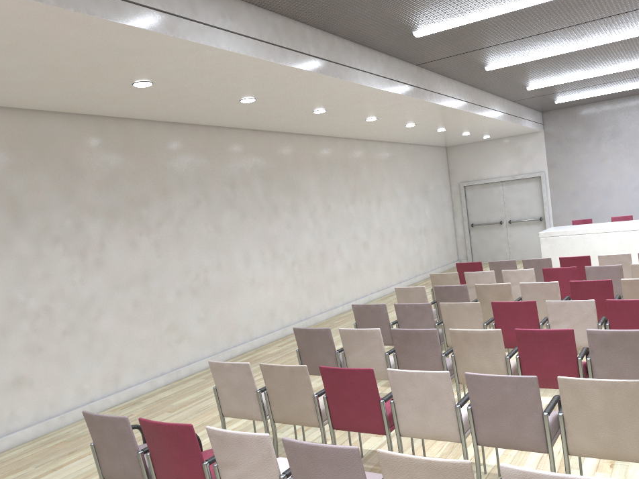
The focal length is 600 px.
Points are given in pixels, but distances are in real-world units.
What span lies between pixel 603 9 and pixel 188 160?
5.68m

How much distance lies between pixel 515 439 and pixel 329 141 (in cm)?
889

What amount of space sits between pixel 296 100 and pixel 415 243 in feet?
26.7

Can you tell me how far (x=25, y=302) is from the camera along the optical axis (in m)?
6.33

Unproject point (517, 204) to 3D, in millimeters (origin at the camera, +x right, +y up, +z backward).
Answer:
(5557, 987, -16697)

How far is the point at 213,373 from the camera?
4.98 m

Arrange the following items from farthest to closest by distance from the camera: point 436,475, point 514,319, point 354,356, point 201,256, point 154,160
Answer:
point 201,256 > point 154,160 > point 514,319 > point 354,356 > point 436,475

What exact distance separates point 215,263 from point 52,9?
17.7ft

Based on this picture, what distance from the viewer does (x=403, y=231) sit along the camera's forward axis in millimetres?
14567

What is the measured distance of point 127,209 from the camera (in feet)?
24.8

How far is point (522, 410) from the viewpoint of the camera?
3640 millimetres

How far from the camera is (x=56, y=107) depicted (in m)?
6.56

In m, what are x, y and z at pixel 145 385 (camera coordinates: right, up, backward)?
(-2.20, -1.85, -7.52)

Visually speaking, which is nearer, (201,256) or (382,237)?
(201,256)

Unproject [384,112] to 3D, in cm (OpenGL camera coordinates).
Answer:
(106, 206, -963)

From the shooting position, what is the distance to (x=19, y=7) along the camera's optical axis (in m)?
3.72

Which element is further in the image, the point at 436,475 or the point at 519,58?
the point at 519,58

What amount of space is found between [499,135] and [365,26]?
1011 cm

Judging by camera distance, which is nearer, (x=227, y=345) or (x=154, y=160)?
(x=154, y=160)

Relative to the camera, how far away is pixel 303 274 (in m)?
10.8

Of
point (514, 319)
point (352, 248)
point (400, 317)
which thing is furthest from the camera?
point (352, 248)

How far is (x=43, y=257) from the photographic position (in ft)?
21.5

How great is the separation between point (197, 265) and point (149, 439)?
5.04 meters
